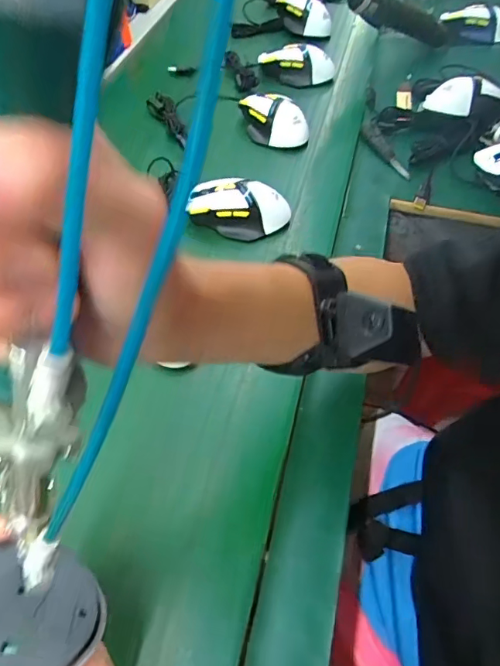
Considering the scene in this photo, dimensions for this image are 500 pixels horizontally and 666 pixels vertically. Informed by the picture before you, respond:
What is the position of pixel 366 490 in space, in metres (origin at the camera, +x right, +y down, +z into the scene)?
(0.136, 0.184, 0.595)

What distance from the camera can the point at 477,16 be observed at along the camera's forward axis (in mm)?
825

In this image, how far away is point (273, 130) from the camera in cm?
62.9

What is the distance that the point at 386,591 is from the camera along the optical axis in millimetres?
543

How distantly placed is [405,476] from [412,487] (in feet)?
0.057

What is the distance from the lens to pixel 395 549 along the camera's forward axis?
0.520 meters

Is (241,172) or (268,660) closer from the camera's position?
(268,660)

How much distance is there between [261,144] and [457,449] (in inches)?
17.27

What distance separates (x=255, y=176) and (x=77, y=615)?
542 millimetres

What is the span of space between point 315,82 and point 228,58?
0.149 m

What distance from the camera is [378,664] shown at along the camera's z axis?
0.551 m

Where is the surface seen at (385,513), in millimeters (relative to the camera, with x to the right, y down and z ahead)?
(150, 201, 568)

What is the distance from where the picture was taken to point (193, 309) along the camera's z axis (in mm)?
187

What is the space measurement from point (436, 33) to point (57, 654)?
92.8 cm

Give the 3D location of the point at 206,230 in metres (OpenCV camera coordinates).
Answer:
(-0.049, -0.115, 0.529)

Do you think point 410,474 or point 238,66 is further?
point 238,66

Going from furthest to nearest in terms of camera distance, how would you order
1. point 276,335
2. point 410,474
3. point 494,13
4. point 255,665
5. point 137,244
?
point 494,13, point 410,474, point 255,665, point 276,335, point 137,244

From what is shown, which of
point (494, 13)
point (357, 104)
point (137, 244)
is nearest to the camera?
point (137, 244)

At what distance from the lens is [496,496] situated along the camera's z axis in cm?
40.1

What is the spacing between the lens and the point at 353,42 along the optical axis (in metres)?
0.860

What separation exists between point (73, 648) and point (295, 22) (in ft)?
3.148

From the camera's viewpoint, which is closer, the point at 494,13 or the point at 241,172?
the point at 241,172

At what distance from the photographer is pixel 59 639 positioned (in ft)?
0.811
